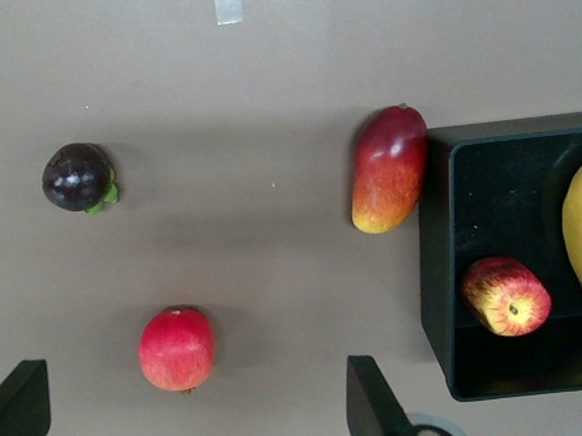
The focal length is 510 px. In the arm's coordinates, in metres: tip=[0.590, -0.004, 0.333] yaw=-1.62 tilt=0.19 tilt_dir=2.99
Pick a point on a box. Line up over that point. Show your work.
Box: pixel (437, 251)
Going straight down, the gripper lands at: (227, 147)
Gap right in the picture ~ 0.187 m
Gap up in the picture ~ -0.085 m
Picture right, in the arm's axes = (cos(yaw), sin(yaw)) = (cos(-1.62), sin(-1.62)) = (-0.049, -0.999)
Picture up, in the arm's axes = (-sin(yaw), cos(yaw)) = (0.999, -0.049)
Move = gap right * picture right + gap up * picture up = 0.187 * (-0.049, -0.999) + (-0.085) * (0.999, -0.049) = (-0.094, -0.183) m
New position = tip + move = (0.590, -0.004) + (-0.094, -0.183) = (0.496, -0.187) m
Length of the move = sqrt((-0.094)**2 + (-0.183)**2) = 0.206 m
Lined up before the move (within 0.02 m)? 0.206 >= 0.02, so no
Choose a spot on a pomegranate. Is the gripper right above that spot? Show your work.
Pomegranate: pixel (178, 347)
Going straight down, the gripper lands at: (227, 147)
Gap right in the picture ~ -0.049 m
Gap up in the picture ~ -0.179 m
Picture right, in the arm's axes = (cos(yaw), sin(yaw)) = (cos(-1.62), sin(-1.62)) = (-0.049, -0.999)
Picture up, in the arm's axes = (-sin(yaw), cos(yaw)) = (0.999, -0.049)
Move = gap right * picture right + gap up * picture up = -0.049 * (-0.049, -0.999) + (-0.179) * (0.999, -0.049) = (-0.176, 0.058) m
New position = tip + move = (0.590, -0.004) + (-0.176, 0.058) = (0.414, 0.054) m
Length of the move = sqrt((-0.176)**2 + 0.058**2) = 0.185 m
Lined up (within 0.02 m)? 0.185 >= 0.02, so no
